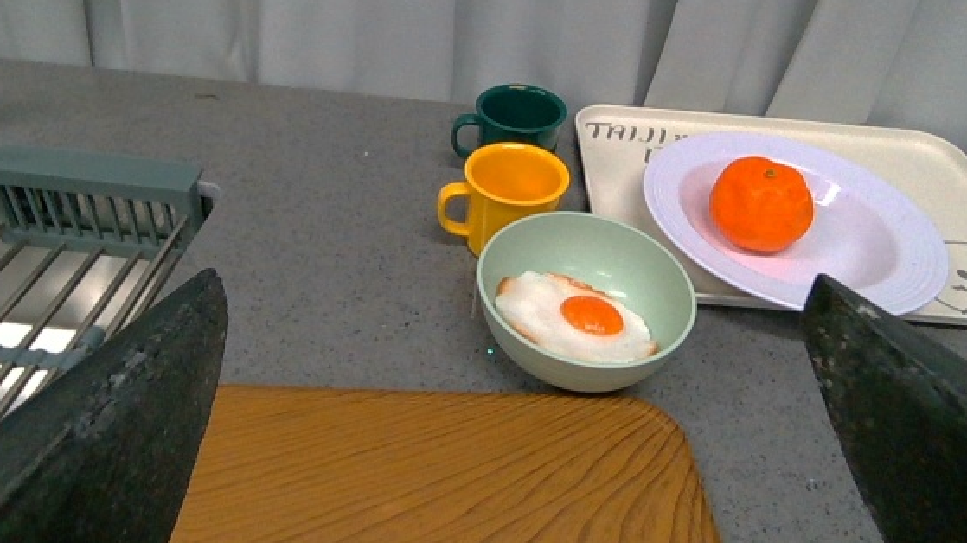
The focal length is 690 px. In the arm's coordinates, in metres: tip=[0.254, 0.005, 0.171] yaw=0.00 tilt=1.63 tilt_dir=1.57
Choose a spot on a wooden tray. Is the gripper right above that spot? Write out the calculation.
Wooden tray: at (313, 479)
Where the gripper would land: below the image
Offset right in the image ~ -0.071 m
Offset up in the image ~ 0.163 m
Image right, in the arm's axes = (cos(yaw), sin(yaw)) = (cos(0.00), sin(0.00)) = (1.000, 0.000)
Image up, in the arm's axes = (-sin(yaw), cos(yaw)) = (0.000, 1.000)
Move = offset right * image right + offset up * image up = -0.071 * (1.000, 0.000) + 0.163 * (0.000, 1.000) = (-0.071, 0.163) m
Target = tip + move = (0.254, 0.005) + (-0.071, 0.163) = (0.183, 0.168) m
Distance to move = sqrt((-0.071)**2 + 0.163**2) = 0.178 m
Lined up (within 0.02 m)? 0.178 >= 0.02, so no
